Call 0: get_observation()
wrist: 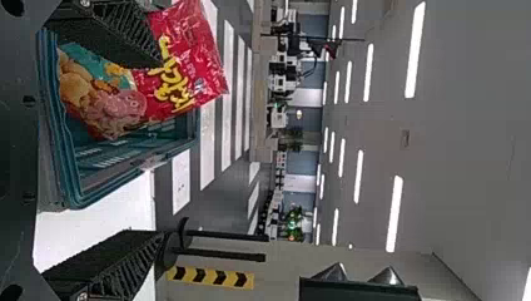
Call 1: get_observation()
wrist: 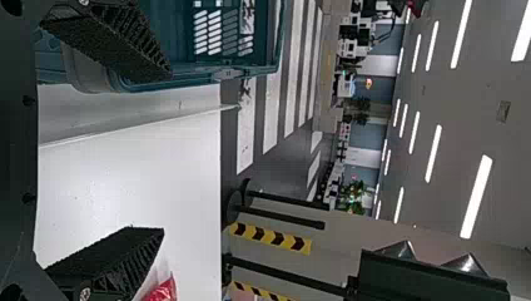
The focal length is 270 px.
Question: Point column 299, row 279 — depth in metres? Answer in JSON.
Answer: {"estimate_m": 1.60}

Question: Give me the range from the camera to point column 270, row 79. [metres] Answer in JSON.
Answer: {"estimate_m": 2.94}

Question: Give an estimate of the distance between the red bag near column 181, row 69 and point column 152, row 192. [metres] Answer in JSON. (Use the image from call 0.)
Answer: {"estimate_m": 1.95}

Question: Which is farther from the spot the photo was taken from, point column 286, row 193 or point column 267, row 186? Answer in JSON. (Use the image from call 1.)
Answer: {"estimate": "point column 286, row 193"}

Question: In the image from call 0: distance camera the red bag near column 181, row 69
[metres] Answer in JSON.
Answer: {"estimate_m": 0.39}

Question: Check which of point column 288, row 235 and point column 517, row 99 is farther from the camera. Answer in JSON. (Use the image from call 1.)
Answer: {"estimate": "point column 517, row 99"}

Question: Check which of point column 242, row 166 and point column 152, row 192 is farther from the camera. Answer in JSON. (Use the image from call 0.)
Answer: {"estimate": "point column 242, row 166"}

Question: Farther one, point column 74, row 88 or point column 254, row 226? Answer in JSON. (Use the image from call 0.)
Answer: {"estimate": "point column 254, row 226"}

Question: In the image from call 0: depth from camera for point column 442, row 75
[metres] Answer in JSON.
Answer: {"estimate_m": 3.04}

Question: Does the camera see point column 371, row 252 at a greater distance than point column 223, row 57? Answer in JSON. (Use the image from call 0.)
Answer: {"estimate": false}

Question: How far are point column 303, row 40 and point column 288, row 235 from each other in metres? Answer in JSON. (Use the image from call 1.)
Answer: {"estimate_m": 2.80}

